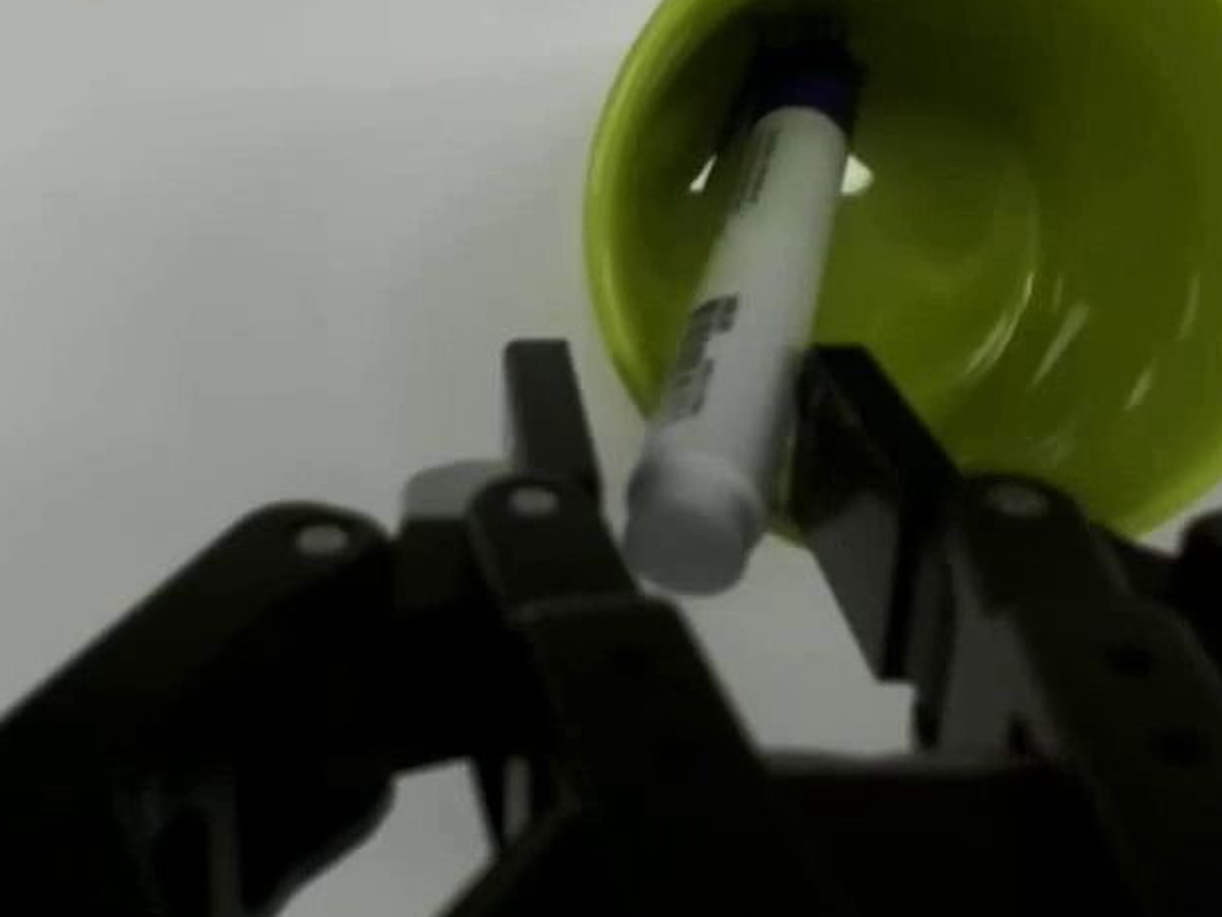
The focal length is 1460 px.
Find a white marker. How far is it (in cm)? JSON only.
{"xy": [701, 487], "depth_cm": 15.0}
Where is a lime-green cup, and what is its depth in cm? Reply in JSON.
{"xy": [1080, 249], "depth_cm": 23.3}
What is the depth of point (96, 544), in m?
0.28
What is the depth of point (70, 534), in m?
0.28
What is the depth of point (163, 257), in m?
0.28
